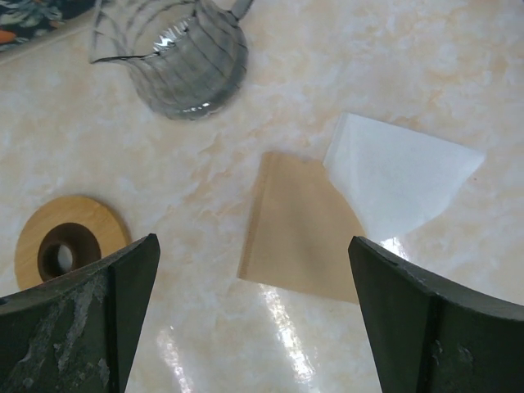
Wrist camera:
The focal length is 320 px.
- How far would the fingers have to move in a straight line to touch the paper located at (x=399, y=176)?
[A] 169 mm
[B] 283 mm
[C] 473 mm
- A
